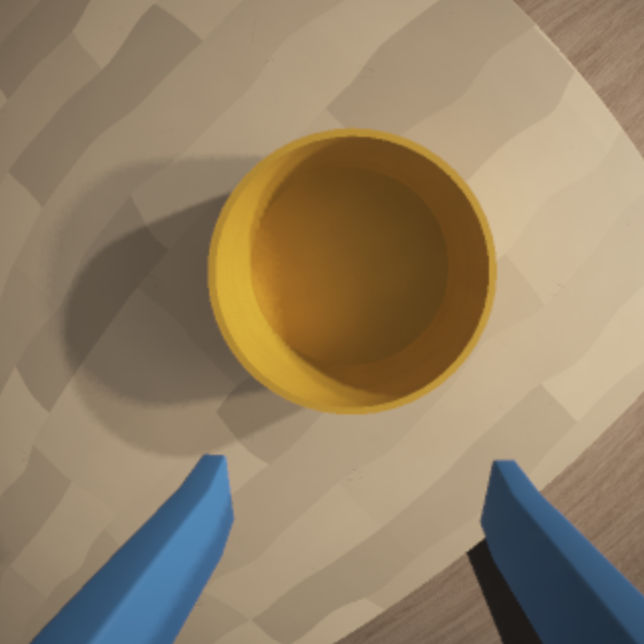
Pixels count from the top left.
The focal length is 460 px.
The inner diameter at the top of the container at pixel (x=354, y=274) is 0.119 m.
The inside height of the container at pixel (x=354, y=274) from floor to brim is 0.050 m.
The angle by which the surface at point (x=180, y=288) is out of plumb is 90 deg.
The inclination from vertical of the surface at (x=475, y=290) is 5 deg.
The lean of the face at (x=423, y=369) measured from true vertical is 5 deg.
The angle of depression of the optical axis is 80 deg.
